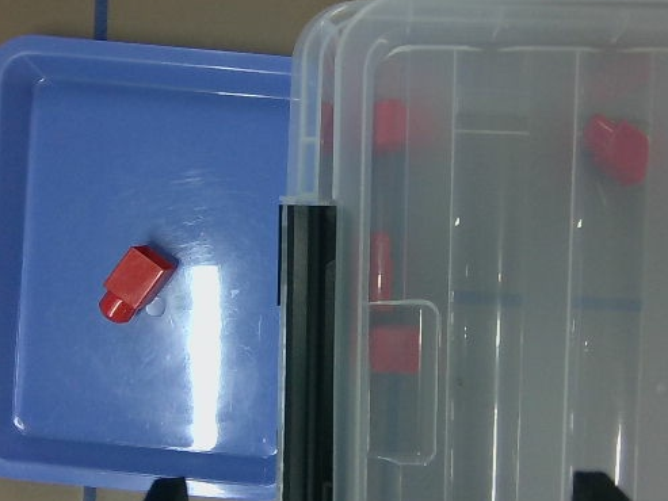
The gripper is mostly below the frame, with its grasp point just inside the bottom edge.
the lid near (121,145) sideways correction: Left by 17.2 centimetres.
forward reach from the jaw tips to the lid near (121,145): 33.2 centimetres.
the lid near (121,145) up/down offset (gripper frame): Up by 11.0 centimetres.
